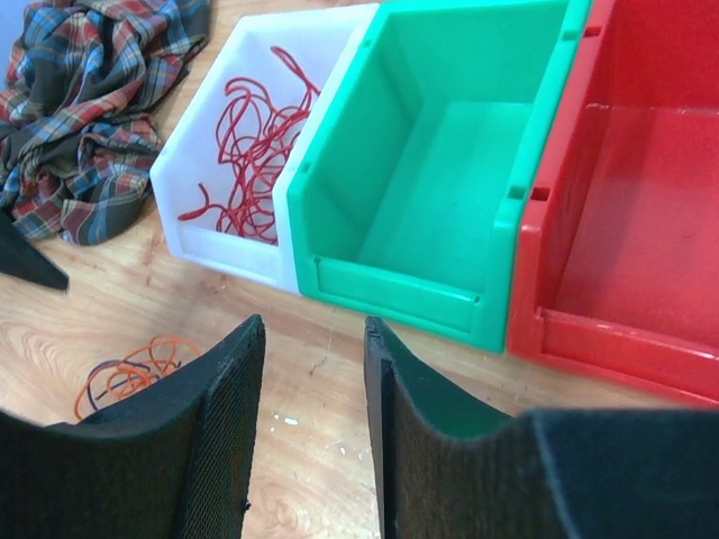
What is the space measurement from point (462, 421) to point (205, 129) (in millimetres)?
315

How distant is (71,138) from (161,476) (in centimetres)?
47.0

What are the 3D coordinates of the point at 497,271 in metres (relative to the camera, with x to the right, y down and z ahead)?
(0.059, 0.001, 0.212)

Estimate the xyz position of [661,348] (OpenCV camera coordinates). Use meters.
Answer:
(0.117, 0.031, 0.192)

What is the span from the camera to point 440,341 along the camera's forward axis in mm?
274

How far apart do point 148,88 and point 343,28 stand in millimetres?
261

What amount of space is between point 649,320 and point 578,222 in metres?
0.061

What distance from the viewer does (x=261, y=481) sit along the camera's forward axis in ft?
0.915

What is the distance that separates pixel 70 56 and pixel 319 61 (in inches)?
11.45

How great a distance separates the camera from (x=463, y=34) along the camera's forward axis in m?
0.282

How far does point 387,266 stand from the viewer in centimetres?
30.5

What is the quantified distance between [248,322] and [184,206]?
226 mm

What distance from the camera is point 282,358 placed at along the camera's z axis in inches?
12.16

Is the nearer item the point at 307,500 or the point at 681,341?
the point at 681,341

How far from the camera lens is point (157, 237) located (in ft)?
1.340

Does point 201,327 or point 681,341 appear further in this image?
point 201,327

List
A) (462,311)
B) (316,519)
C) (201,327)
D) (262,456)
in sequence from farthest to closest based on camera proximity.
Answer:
(201,327) > (262,456) > (316,519) > (462,311)

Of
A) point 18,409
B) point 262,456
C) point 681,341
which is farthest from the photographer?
point 18,409

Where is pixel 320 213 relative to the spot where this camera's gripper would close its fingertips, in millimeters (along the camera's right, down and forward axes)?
(-8, -50, 121)

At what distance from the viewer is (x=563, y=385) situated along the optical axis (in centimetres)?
24.1

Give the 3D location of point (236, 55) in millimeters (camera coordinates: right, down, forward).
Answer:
(-90, -156, 345)

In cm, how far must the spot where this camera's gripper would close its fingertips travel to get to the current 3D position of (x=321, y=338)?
15.8

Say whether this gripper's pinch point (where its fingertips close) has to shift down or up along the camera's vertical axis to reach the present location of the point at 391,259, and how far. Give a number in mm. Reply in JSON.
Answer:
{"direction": "up", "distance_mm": 25}

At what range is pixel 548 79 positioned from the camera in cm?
22.5

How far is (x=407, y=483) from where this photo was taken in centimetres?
6.9

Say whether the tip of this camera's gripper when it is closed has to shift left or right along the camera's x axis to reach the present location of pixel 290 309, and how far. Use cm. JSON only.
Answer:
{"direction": "left", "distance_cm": 3.3}

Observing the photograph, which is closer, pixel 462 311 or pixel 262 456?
pixel 462 311
